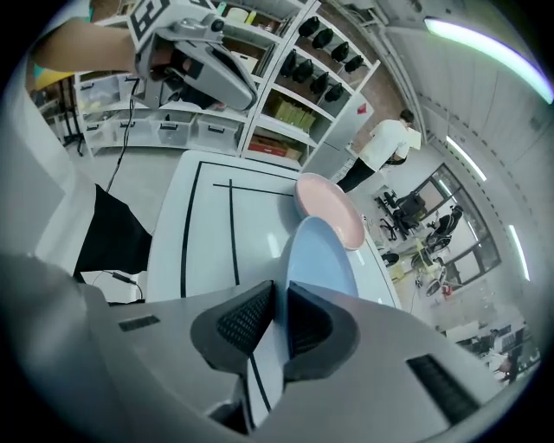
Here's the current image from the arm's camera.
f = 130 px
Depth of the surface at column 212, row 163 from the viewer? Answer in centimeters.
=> 30.0 cm.
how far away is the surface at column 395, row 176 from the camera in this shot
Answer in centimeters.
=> 339.4 cm.
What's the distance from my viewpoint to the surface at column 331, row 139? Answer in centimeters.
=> 169.9 cm.
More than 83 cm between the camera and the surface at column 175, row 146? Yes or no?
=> Yes.
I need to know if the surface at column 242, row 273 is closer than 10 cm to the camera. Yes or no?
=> No.
